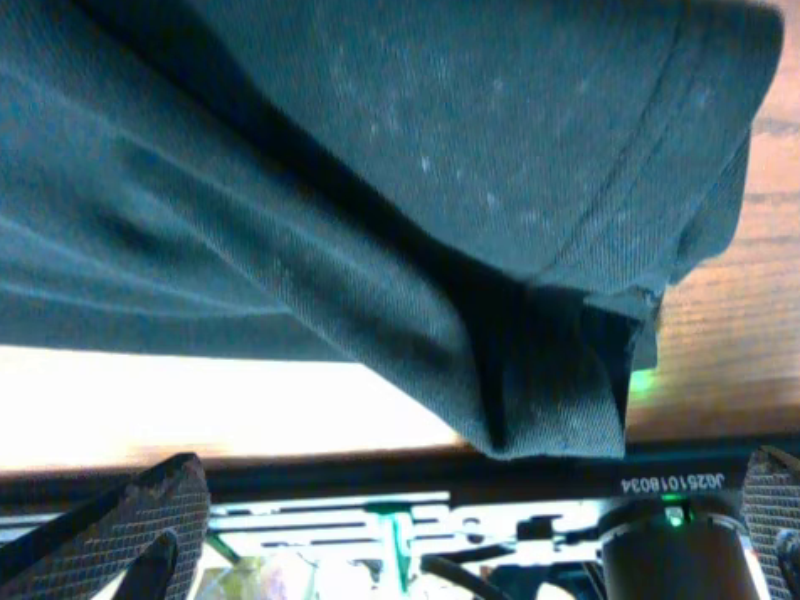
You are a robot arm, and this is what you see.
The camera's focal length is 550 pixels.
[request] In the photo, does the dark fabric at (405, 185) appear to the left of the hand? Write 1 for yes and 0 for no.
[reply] 1
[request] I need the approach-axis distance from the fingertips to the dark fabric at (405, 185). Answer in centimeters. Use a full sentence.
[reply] Only counting the approach direction, the dark fabric at (405, 185) is forward of the fingertip plane by 4.9 cm.
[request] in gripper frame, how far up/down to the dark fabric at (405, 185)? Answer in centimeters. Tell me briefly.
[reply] Move the gripper 4.3 cm up.
